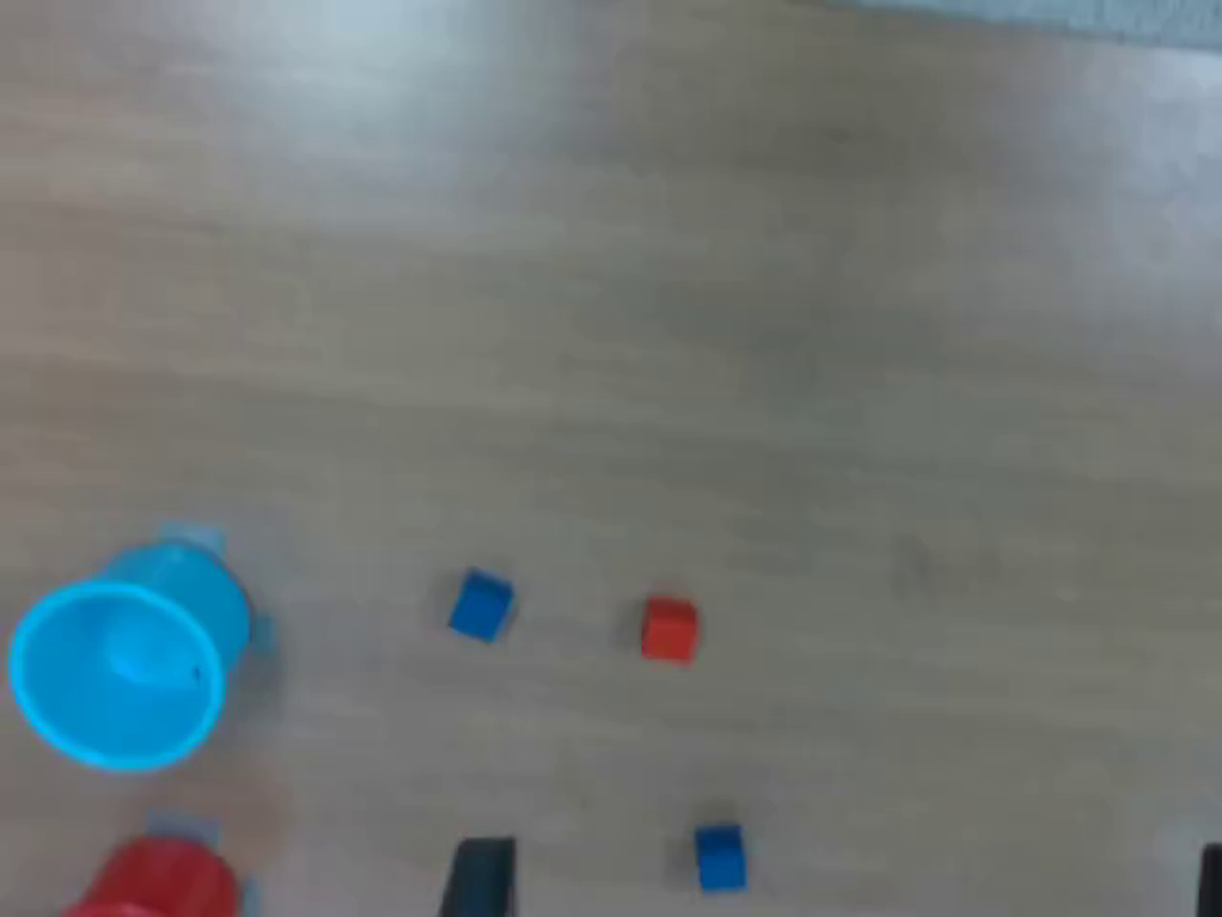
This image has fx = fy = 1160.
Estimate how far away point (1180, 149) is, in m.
0.556
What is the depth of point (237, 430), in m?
0.592
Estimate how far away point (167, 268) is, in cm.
56.7
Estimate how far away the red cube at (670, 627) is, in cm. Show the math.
Actual span ≈ 3.4 cm
Endpoints: (666, 660), (675, 598)
Span in pixels = √((675 - 666)² + (660 - 598)²) = 63 px
Distance from the camera = focal length · actual span / span in pixels = 1160 · 3.4 / 63 = 62.6 cm
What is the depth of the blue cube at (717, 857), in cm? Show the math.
Actual span ≈ 2.6 cm
Endpoints: (697, 857), (745, 857)
Span in pixels = 745 - 697 = 48 px
Distance from the camera = focal length · actual span / span in pixels = 1160 · 2.6 / 48 = 62.8 cm
